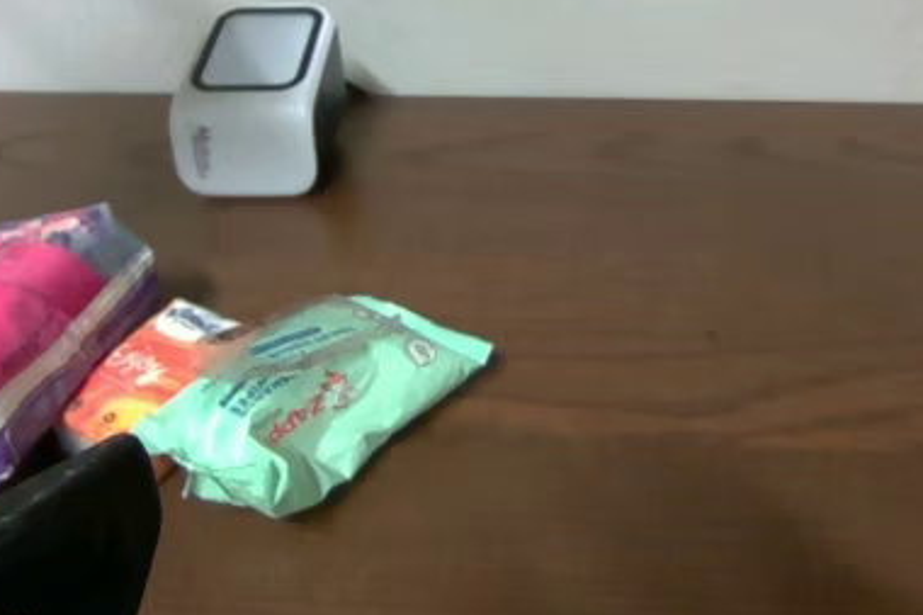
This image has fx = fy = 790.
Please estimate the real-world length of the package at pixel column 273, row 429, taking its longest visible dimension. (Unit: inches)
4.4
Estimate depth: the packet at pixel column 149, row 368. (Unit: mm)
317
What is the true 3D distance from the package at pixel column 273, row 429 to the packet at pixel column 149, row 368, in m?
0.074
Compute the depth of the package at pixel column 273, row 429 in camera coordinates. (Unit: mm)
281
